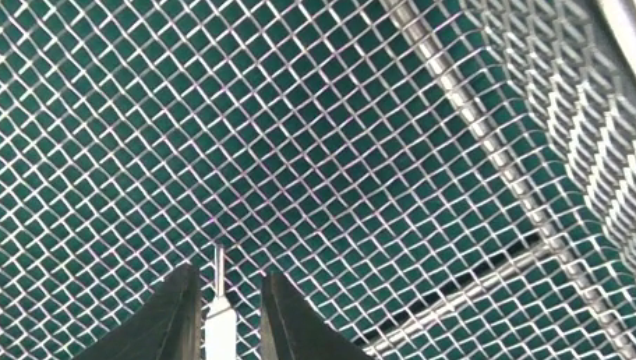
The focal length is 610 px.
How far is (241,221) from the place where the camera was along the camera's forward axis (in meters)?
0.165

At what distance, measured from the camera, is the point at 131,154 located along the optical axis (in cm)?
15.6

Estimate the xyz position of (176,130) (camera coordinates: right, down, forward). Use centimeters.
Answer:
(-3.7, -1.3, 15.5)

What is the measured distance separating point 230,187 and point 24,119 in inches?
2.26

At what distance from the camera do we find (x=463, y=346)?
0.609ft

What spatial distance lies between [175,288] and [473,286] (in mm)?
92

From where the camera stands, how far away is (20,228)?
0.160 meters

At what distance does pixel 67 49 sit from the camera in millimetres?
146

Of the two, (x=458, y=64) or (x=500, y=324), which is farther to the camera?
(x=500, y=324)

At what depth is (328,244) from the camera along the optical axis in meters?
0.169

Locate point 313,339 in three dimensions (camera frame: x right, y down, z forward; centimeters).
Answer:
(-0.1, 2.5, 9.6)

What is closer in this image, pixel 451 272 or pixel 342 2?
pixel 342 2

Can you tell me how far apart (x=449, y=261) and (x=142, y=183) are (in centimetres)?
8.8

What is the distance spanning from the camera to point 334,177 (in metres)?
0.162

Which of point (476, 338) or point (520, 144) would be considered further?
point (476, 338)

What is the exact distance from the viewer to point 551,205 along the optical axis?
0.558ft

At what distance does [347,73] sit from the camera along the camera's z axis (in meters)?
0.153

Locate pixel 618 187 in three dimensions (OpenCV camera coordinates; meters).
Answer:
(0.064, 0.002, 0.139)

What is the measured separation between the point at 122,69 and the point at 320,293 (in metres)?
0.083

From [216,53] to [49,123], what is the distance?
48mm

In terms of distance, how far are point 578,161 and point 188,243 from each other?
101 mm
